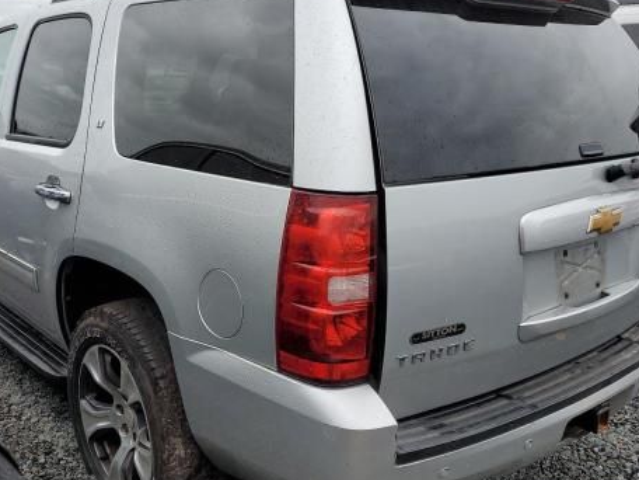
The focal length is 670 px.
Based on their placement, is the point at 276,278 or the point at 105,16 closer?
the point at 276,278

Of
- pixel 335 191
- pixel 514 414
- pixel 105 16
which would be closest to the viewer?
pixel 335 191

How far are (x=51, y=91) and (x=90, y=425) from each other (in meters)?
1.38

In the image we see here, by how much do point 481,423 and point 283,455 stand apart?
0.56 meters

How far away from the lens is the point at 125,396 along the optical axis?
229cm

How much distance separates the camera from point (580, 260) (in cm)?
212

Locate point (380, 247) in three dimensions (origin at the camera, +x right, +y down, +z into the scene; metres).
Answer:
(0.15, 0.02, 1.66)

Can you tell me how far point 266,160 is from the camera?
178 cm

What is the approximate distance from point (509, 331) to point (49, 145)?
1881 mm

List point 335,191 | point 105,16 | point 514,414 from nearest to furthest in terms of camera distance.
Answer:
point 335,191
point 514,414
point 105,16

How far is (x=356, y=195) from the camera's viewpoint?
64.6 inches

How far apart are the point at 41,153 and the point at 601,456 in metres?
2.71

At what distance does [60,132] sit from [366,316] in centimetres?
160

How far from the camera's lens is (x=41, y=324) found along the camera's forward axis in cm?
290

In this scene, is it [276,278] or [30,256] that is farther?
[30,256]

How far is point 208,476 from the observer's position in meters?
2.12

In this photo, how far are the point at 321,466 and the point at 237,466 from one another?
1.17 feet

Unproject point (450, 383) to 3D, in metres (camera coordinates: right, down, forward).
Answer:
(0.36, 0.40, 1.87)

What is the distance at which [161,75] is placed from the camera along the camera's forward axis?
2.20 metres

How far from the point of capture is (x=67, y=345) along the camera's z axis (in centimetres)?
275

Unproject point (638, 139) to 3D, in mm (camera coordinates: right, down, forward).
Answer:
(1116, -351, 2416)

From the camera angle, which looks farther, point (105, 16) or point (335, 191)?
point (105, 16)

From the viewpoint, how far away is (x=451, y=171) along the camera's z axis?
70.4 inches
